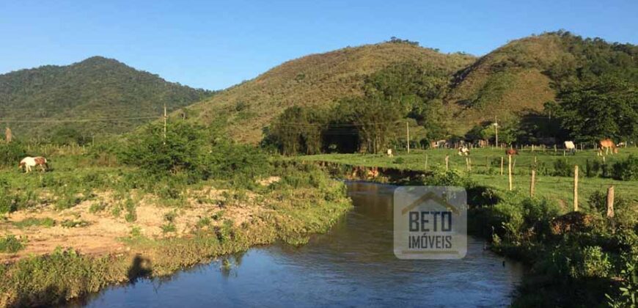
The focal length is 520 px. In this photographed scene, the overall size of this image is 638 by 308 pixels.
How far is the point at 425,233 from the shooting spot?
718 inches

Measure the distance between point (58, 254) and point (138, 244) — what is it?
249 centimetres

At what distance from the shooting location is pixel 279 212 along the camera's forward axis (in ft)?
65.6

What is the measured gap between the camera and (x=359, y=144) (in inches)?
2335

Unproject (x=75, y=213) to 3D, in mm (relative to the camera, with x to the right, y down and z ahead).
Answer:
(-8550, 2102, 18203)

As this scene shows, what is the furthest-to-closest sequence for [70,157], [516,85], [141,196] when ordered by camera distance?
[516,85], [70,157], [141,196]

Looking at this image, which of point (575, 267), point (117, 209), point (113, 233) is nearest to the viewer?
point (575, 267)

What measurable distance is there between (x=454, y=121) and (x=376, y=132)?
20.5 metres

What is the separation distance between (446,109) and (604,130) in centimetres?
3721

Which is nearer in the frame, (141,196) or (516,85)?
(141,196)

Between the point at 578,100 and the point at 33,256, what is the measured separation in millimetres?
47970

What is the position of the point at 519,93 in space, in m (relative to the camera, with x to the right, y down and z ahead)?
(29.16, -8.80, 75.25)

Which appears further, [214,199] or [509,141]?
[509,141]

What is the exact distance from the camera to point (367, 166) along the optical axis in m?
41.0

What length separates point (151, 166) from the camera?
28750 millimetres

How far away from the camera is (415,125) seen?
68125 millimetres

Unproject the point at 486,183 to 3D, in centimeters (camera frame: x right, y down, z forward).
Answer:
(800, 142, 2472)

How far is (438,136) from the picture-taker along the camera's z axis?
200 feet

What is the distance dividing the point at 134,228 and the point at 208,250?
108 inches

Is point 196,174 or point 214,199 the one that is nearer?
point 214,199

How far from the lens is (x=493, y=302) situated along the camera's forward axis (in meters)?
11.3

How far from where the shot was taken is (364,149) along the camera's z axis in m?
58.6

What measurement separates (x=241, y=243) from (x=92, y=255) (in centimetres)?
448
